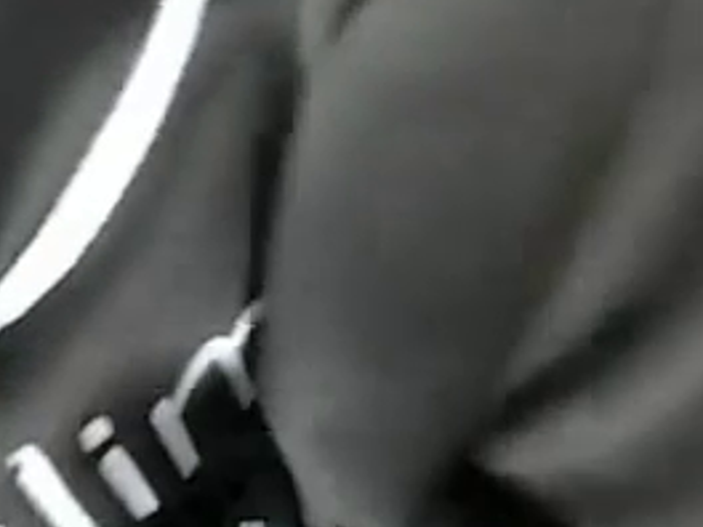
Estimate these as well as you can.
At what distance from the camera does the surface at x=248, y=485 appear?
[1] 35.1 cm
[2] 12.8 cm
[3] 21.2 cm
Answer: [2]
At what distance from the camera does the surface at x=342, y=280 appear?
[1] 11.8 cm
[2] 33.2 cm
[3] 19.8 cm
[4] 7.0 cm
Answer: [1]
At what distance from the camera does the surface at x=632, y=288 appear?
[1] 4.8 cm
[2] 12.4 cm
[3] 7.7 cm
[4] 3.0 cm
Answer: [2]
At what distance from the camera does the surface at x=283, y=355 appear?
[1] 12.2 cm
[2] 7.1 cm
Answer: [1]
At what distance from the camera does the surface at x=225, y=291 appear?
[1] 11.8 cm
[2] 3.9 cm
[3] 6.8 cm
[4] 2.3 cm
Answer: [1]
